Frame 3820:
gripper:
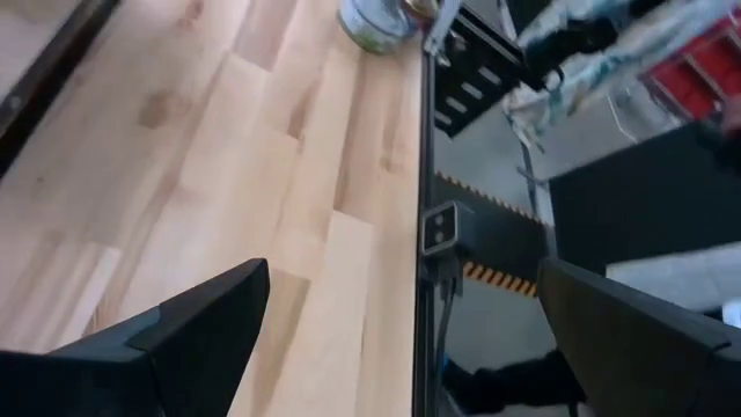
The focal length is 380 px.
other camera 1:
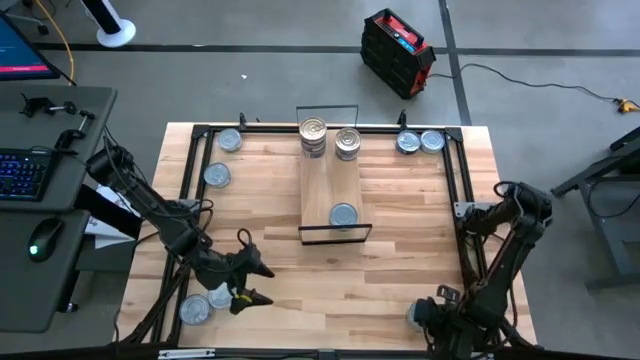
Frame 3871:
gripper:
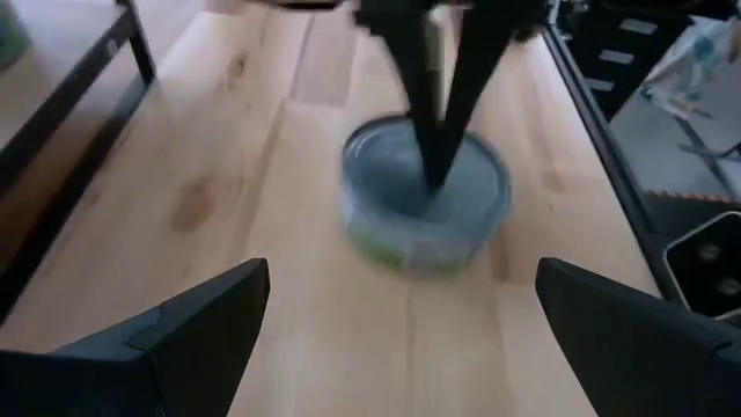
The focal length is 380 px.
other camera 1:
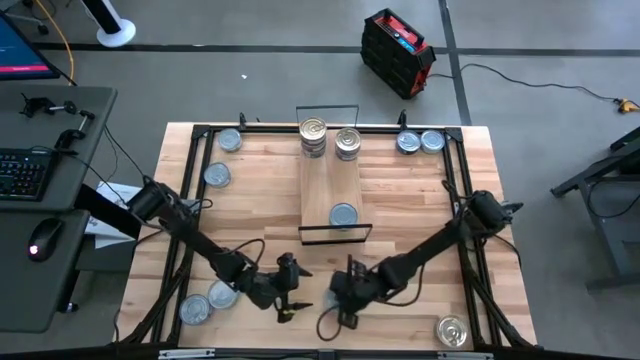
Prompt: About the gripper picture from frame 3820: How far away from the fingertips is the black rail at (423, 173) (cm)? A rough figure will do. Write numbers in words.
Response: Thirty-two centimetres.

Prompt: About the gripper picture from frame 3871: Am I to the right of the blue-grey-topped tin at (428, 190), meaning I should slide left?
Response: No.

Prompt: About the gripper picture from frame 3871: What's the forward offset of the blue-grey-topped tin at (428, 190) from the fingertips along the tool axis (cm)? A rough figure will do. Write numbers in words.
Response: Eight centimetres.

